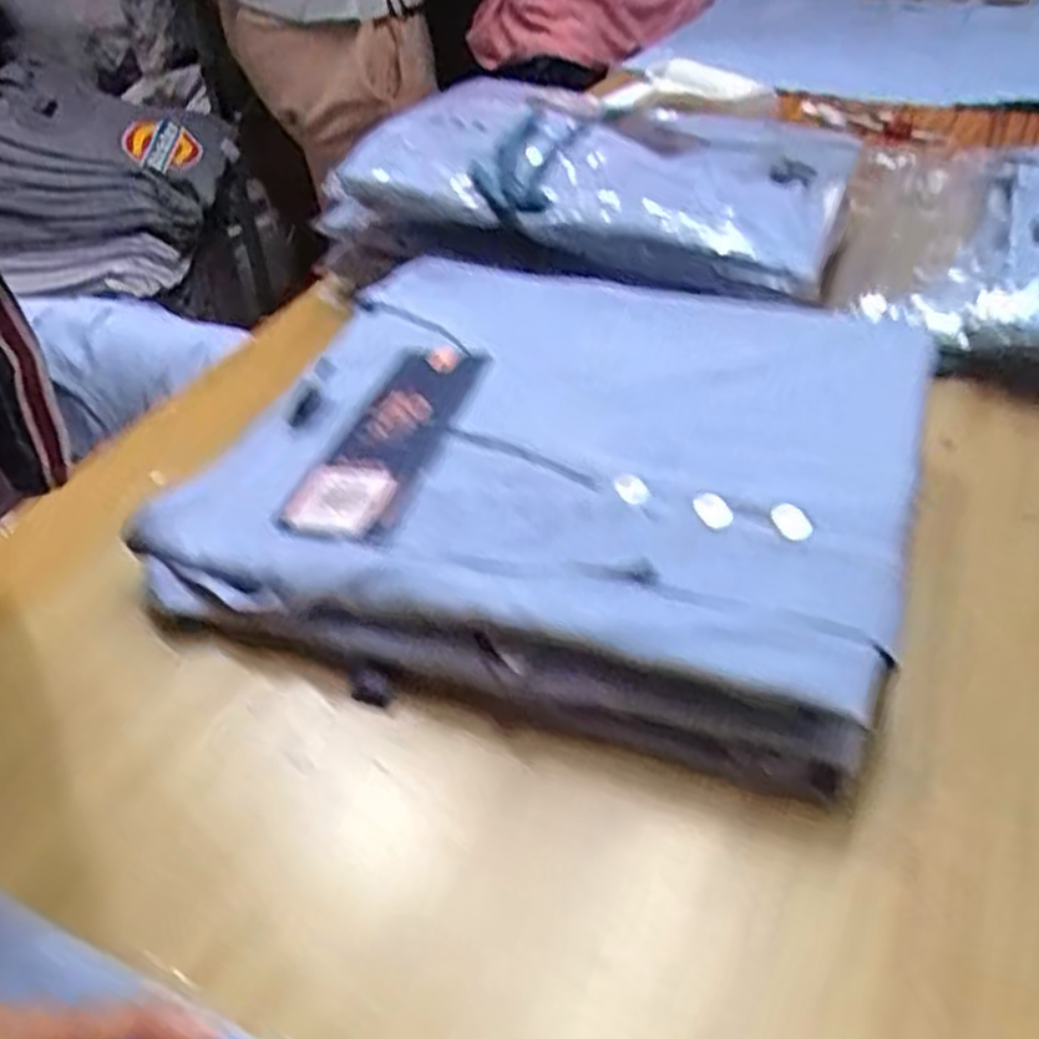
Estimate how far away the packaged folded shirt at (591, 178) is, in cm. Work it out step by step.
Endpoints: (336, 167), (837, 230)
Actual span ≈ 28.9 cm
Span in the image = sqrt((837 - 336)^2 + (230 - 167)^2) = 505 px
Focal length ≈ 960 px
Distance = focal length * actual span / span in the image = 960 * 28.9 / 505 = 54.9 cm
